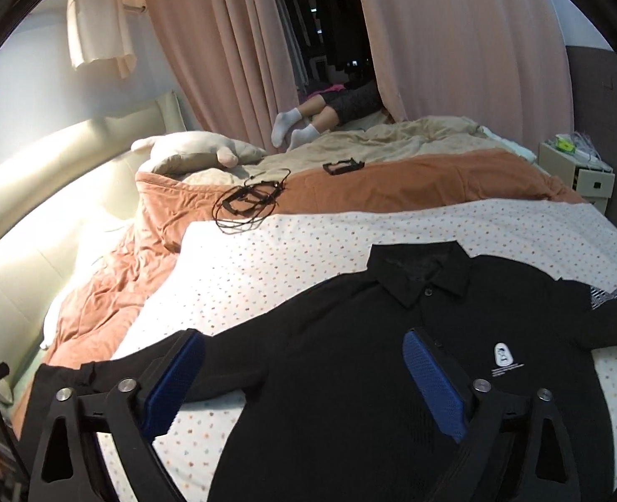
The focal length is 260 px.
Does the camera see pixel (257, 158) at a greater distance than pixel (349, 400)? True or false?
true
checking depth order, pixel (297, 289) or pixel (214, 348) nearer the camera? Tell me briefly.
Pixel (214, 348), it seems.
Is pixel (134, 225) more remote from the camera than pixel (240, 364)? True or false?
true
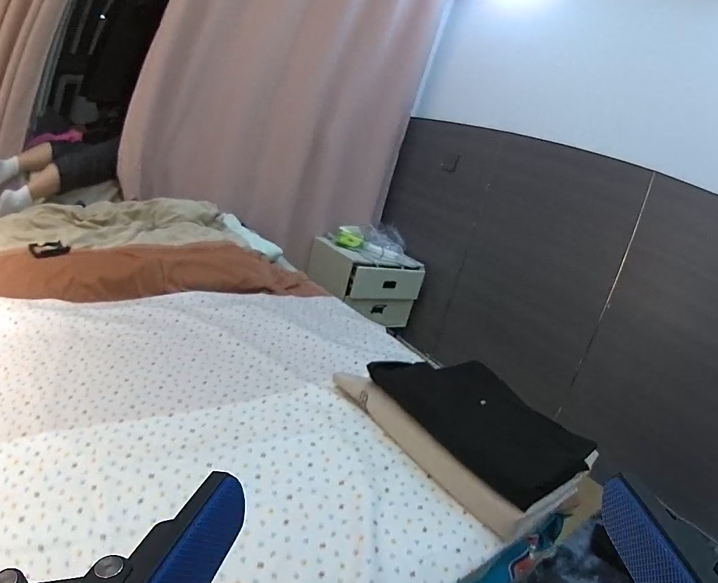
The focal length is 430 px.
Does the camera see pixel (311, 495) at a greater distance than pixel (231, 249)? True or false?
false
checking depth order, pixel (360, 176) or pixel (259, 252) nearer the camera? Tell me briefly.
Pixel (259, 252), it seems.
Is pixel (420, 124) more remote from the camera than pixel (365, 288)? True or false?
true
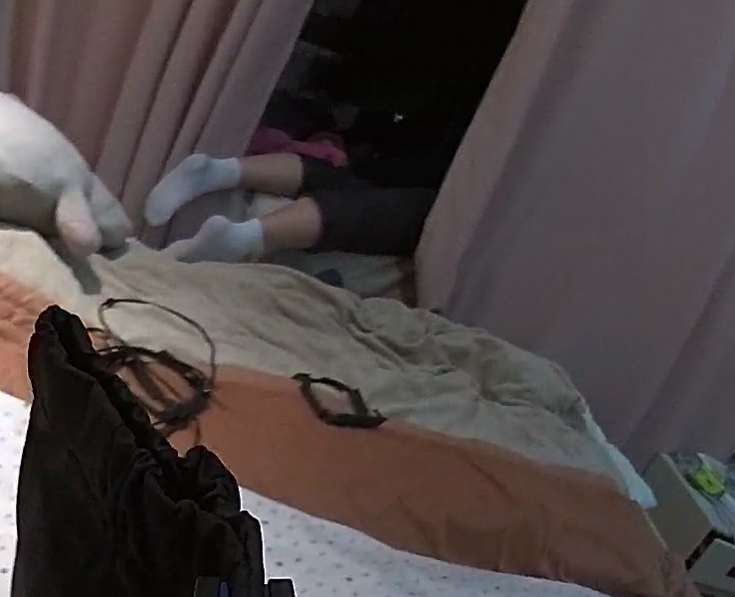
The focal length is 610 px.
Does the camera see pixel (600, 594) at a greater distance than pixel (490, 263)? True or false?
false
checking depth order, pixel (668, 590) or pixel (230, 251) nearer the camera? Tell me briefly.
Pixel (668, 590), it seems.
